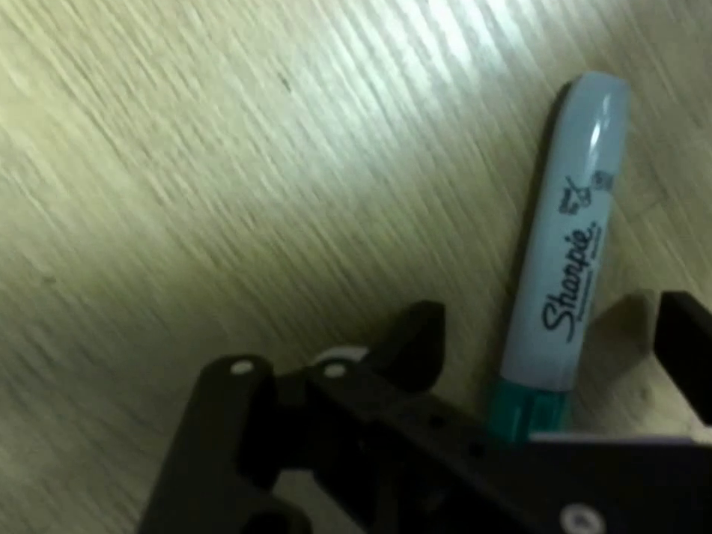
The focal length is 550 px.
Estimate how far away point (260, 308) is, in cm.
14.2
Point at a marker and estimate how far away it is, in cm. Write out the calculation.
Location: (568, 229)
Edges: (526, 250), (599, 266)
Size in the image = √((599 - 526)² + (266 - 250)²) = 75 px
Real size ≈ 2.0 cm
Depth = focal length · real size / size in the image = 550 · 2.0 / 75 = 14.7 cm
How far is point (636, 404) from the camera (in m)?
0.172
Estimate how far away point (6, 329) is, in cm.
12.9
